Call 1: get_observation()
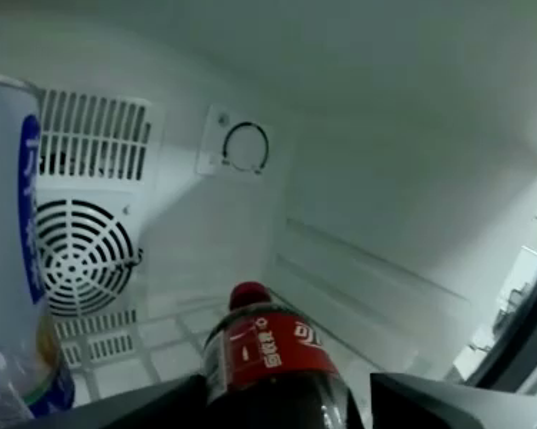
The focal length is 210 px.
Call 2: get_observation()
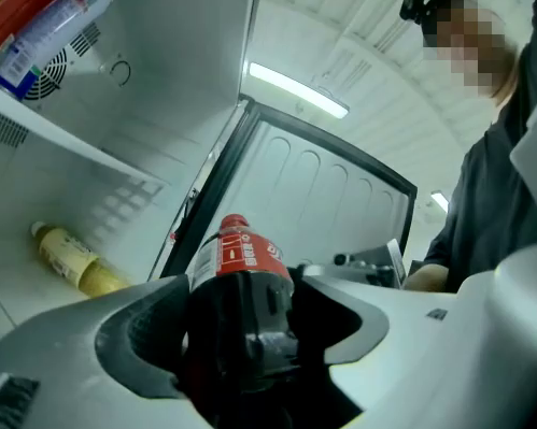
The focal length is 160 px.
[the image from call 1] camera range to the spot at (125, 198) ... 14.2 cm.
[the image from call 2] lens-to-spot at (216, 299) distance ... 8.8 cm.
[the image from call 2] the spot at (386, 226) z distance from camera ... 33.5 cm.
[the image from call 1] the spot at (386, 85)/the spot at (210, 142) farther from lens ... The spot at (210, 142).
